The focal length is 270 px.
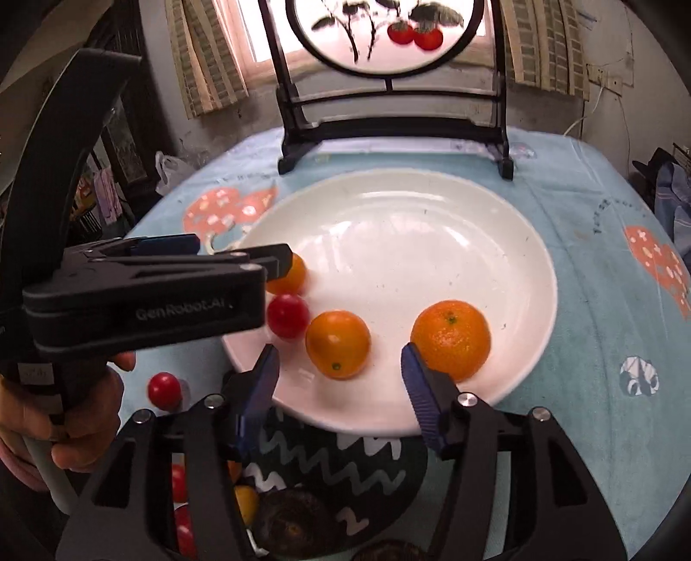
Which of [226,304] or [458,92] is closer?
[226,304]

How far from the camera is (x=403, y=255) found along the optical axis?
0.219 meters

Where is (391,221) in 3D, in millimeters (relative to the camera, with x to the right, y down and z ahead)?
(48, -60, 253)

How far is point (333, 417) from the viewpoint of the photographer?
0.114m

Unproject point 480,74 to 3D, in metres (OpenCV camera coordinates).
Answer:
(0.486, -0.730, 0.622)

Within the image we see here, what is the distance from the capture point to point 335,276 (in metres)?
0.217

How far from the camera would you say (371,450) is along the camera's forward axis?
12.8 centimetres

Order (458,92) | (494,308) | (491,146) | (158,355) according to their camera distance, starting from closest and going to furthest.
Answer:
(494,308)
(158,355)
(458,92)
(491,146)

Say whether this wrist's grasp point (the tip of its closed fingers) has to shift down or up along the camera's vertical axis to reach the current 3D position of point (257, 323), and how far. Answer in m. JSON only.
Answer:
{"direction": "up", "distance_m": 0.022}

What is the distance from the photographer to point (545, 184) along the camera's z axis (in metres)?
0.265

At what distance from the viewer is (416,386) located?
0.096 m

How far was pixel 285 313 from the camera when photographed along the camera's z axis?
165mm

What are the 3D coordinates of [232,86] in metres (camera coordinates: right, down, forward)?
(-0.462, -0.820, 0.819)

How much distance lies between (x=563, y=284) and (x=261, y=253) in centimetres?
23.1

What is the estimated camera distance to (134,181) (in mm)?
1210

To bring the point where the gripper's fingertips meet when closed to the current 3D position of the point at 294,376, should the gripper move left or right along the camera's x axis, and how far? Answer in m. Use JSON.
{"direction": "left", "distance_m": 0.031}

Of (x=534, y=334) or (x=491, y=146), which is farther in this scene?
(x=491, y=146)

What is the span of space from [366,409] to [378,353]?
0.133ft

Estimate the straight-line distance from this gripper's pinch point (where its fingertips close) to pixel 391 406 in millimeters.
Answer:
42

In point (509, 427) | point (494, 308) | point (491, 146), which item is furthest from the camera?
point (491, 146)

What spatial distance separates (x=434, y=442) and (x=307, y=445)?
9.6 cm

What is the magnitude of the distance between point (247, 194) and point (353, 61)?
0.873 feet

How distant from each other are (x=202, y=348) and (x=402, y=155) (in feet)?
1.210

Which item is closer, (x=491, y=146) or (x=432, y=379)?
(x=432, y=379)

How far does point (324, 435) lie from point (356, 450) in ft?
0.068

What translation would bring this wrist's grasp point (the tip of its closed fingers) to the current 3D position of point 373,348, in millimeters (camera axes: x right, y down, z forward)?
(19, 6, 38)

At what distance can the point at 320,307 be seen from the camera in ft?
0.648
